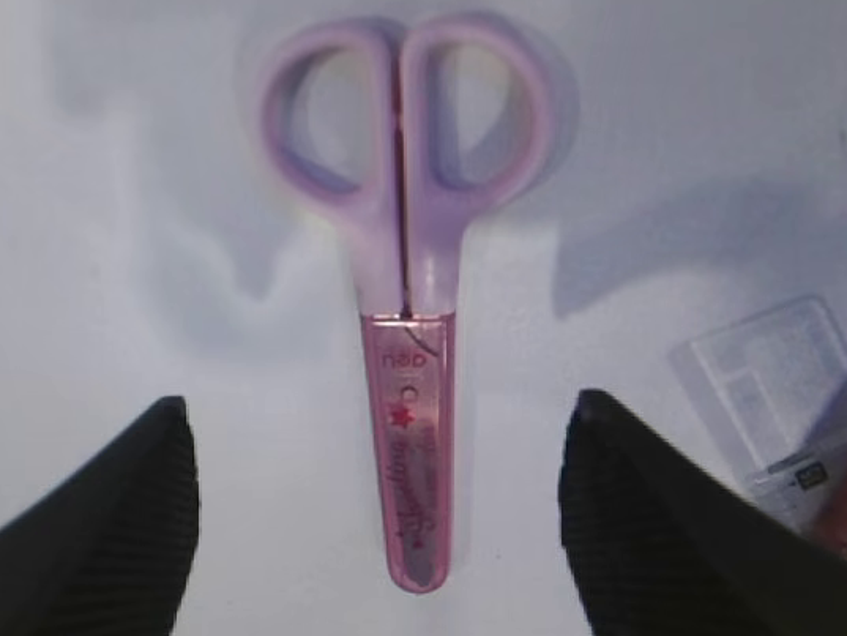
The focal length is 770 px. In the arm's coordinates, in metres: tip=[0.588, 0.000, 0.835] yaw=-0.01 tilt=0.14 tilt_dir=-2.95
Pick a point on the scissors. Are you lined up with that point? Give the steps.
Scissors: at (401, 220)
Spot straight below the gripper: (392, 315)
Error right in the image ≈ 0.001 m
Error up in the image ≈ 0.018 m
Image right, in the arm's axes = (cos(yaw), sin(yaw)) = (cos(-0.01), sin(-0.01)) = (1.000, -0.010)
Image up, in the arm's axes = (-sin(yaw), cos(yaw)) = (0.010, 1.000)
Move = error right × image right + error up × image up = 0.001 × (1.000, -0.010) + 0.018 × (0.010, 1.000) = (0.001, 0.018) m
Goal = tip + move = (0.588, 0.000) + (0.001, 0.018) = (0.589, 0.018) m
Length of the move = √(0.001² + 0.018²) = 0.018 m
Lined up (within 0.02 m)? 0.018 < 0.02, so yes
